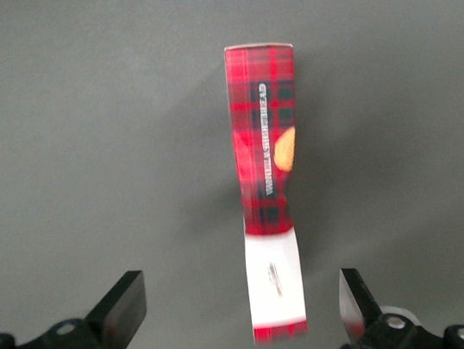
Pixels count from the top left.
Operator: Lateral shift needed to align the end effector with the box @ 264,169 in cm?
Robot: 1.2 cm to the right
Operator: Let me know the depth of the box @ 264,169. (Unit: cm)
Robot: About 21.6 cm
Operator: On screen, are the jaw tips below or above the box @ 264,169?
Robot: Below
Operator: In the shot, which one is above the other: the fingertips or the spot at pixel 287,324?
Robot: The fingertips
